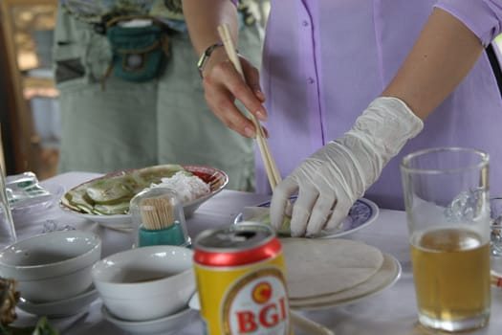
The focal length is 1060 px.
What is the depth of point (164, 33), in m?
2.600
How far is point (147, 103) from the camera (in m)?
2.693
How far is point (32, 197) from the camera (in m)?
1.558
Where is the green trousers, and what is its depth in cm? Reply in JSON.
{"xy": [141, 110], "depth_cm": 270.0}
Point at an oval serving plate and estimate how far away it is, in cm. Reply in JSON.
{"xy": [124, 218], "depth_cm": 137.6}
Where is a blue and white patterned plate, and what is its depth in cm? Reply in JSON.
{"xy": [349, 223], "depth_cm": 132.2}
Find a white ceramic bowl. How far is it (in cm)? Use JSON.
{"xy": [145, 281], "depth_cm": 113.2}
